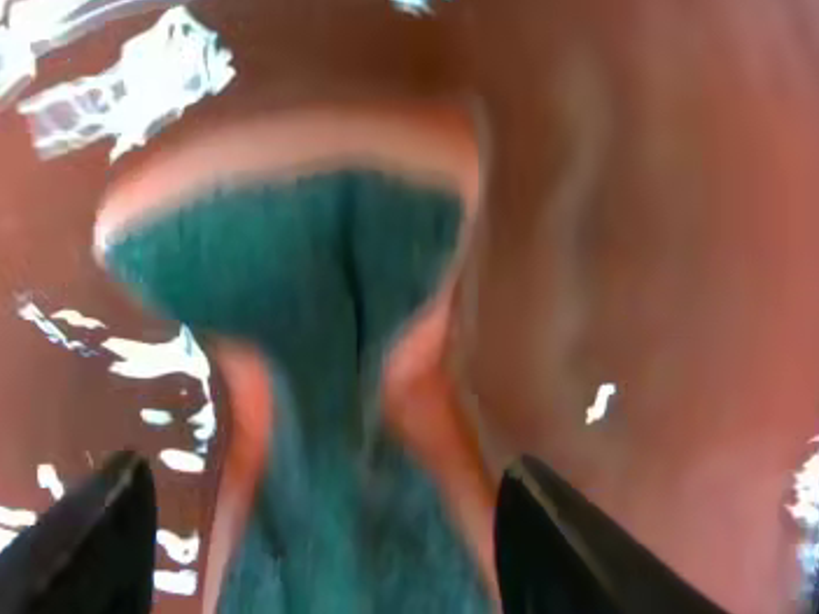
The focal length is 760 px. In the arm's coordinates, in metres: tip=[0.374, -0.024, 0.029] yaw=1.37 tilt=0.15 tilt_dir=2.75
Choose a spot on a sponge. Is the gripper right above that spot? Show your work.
Sponge: pixel (295, 264)
Spot straight below the gripper: (320, 480)
Error right in the picture ≈ -0.004 m
Error up in the picture ≈ 0.029 m
Picture right, in the arm's axes = (cos(yaw), sin(yaw)) = (cos(1.37), sin(1.37)) = (0.199, 0.980)
Picture up, in the arm's axes = (-sin(yaw), cos(yaw)) = (-0.980, 0.199)
Move = error right * picture right + error up * picture up = -0.004 * (0.199, 0.980) + 0.029 * (-0.980, 0.199) = (-0.029, 0.002) m
Goal = tip + move = (0.374, -0.024) + (-0.029, 0.002) = (0.345, -0.022) m
Length of the move = sqrt((-0.029)^2 + 0.002^2) = 0.029 m
Lined up (within 0.02 m)? 0.029 >= 0.02, so no
